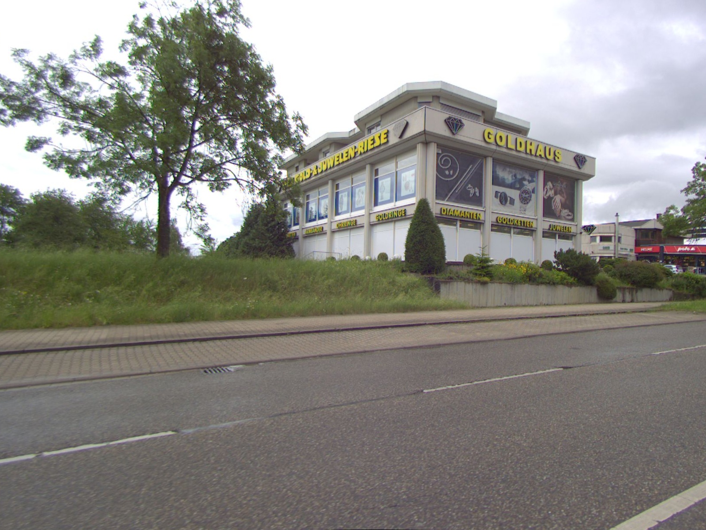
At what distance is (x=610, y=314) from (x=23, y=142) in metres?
21.3

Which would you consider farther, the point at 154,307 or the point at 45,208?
the point at 45,208

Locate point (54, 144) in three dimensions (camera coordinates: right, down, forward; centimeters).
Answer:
(-993, -385, 1515)

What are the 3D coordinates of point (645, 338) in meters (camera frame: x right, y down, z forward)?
(7.10, 1.72, 10.14)

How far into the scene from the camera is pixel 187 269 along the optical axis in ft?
54.6

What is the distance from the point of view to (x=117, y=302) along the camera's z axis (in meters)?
13.6

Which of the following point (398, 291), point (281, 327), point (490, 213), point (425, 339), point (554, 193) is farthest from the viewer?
point (554, 193)

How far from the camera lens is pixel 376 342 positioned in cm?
978

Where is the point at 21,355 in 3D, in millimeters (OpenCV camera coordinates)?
(-5762, 1518, 7929)

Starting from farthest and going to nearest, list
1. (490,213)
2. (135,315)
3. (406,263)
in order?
(490,213) → (406,263) → (135,315)

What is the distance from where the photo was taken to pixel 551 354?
8.17 m

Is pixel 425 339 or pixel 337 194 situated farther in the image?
pixel 337 194

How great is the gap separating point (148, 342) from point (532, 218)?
1113 inches

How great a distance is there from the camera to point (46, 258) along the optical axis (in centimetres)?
1475

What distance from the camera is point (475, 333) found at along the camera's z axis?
11.4 metres

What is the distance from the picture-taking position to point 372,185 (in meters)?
31.9

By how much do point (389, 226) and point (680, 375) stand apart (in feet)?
77.8

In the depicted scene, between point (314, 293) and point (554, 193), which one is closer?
point (314, 293)

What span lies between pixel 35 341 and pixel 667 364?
38.7ft

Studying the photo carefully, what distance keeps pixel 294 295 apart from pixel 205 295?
386 cm

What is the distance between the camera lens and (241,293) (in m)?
16.0

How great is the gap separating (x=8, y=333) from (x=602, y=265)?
32.1m

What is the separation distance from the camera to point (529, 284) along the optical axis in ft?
74.4
